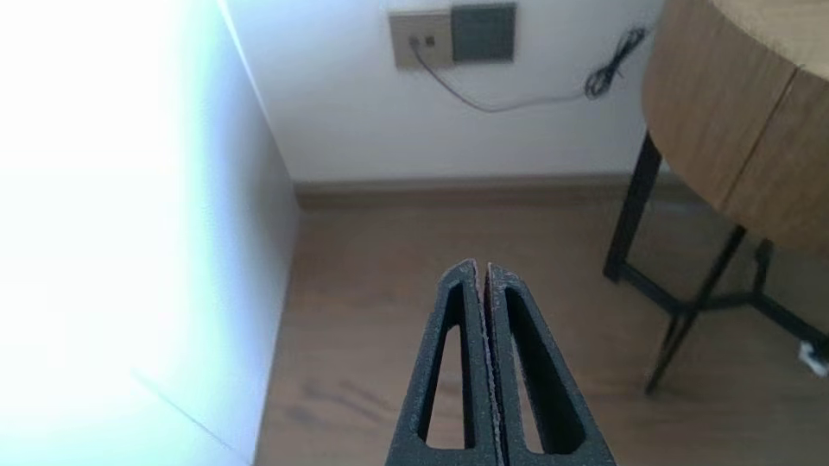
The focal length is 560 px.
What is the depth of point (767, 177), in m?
0.48
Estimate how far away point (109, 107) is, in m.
0.49
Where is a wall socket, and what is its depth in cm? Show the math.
Position in the image: (413, 25)
Endpoints: (392, 41), (452, 37)
Size in the image = √((452 − 392)² + (41 − 37)²) = 60 px
Real size ≈ 8.3 cm
Depth = focal length × real size / size in the image = 560 × 8.3 / 60 = 77.5 cm
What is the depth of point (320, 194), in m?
1.03
